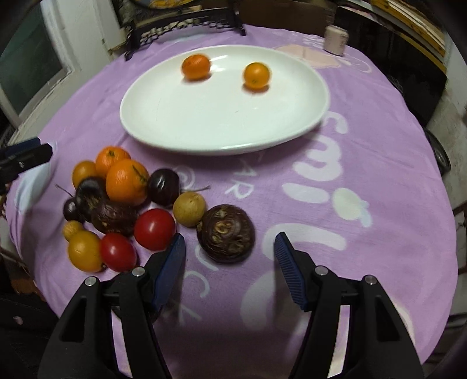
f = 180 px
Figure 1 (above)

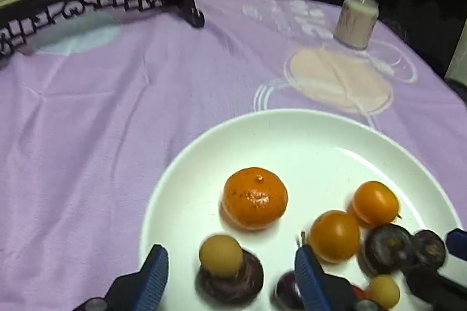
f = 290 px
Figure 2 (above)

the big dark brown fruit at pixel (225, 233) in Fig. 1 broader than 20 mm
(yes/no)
Yes
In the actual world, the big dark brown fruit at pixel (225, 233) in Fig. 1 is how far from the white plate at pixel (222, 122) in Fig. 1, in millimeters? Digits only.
118
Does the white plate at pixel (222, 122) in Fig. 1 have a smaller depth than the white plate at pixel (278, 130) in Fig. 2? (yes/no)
Yes
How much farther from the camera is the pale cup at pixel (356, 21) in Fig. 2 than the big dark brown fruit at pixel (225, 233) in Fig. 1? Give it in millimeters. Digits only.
297
